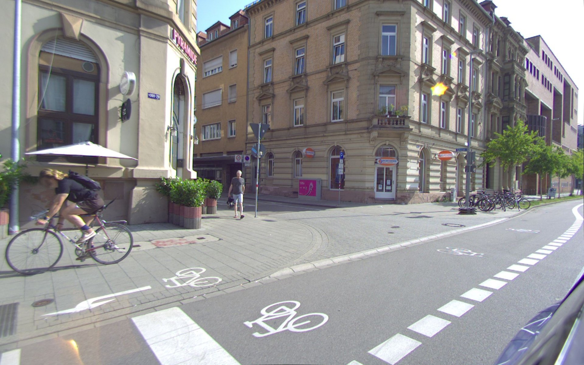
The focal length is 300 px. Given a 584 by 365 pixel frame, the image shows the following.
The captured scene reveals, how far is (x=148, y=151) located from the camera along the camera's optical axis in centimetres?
928

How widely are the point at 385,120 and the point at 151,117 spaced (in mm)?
14961

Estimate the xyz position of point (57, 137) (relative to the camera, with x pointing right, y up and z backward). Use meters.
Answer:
(-6.18, 1.08, -8.11)

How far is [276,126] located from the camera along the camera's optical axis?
24657 mm

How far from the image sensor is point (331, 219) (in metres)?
11.8

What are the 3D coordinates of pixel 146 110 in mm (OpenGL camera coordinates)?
(-4319, 2001, -9222)

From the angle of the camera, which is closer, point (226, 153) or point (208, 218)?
point (208, 218)

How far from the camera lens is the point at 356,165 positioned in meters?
19.8

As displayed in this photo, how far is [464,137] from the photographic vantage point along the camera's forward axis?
24.7 meters

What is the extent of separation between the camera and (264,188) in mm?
25316

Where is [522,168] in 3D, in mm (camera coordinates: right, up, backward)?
(27411, 1134, -35264)

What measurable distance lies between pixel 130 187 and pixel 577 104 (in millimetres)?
80874

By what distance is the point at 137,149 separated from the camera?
30.0 ft

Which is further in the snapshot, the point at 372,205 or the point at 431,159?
the point at 431,159

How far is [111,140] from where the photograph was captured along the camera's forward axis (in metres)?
8.75

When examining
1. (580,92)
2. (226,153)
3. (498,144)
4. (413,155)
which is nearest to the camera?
(413,155)

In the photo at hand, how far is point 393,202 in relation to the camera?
19173 millimetres

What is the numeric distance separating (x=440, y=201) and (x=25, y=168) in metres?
21.8

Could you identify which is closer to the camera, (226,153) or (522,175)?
(226,153)

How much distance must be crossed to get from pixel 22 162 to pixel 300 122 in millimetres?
18069

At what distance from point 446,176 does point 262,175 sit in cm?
1442

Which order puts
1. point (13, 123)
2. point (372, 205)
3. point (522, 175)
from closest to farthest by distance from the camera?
point (13, 123) → point (372, 205) → point (522, 175)

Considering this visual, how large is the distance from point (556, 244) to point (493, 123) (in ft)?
87.6
